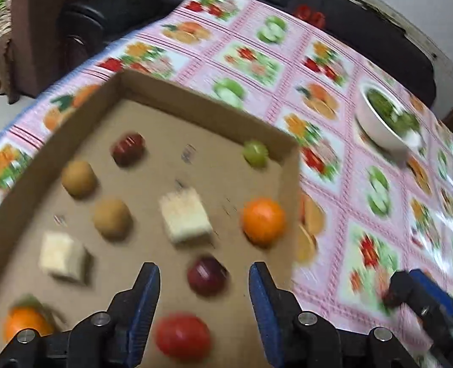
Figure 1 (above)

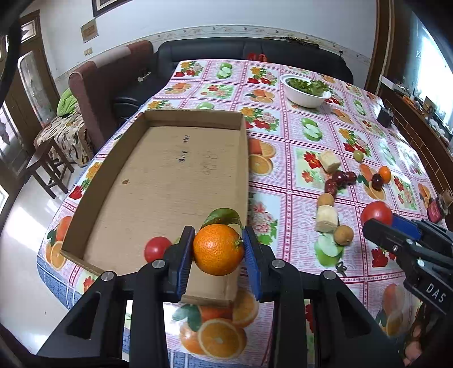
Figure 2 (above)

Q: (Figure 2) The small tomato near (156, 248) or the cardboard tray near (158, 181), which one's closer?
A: The small tomato, I think.
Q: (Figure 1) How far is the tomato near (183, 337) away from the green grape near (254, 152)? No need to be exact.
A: Around 184 mm.
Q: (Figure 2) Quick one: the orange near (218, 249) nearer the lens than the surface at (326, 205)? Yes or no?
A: Yes
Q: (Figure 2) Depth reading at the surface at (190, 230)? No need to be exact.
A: The depth is 110 mm.
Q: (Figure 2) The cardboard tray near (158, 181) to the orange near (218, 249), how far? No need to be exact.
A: Just about 176 mm.
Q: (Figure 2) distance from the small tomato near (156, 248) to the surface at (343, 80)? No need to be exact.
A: Looks like 1823 mm.
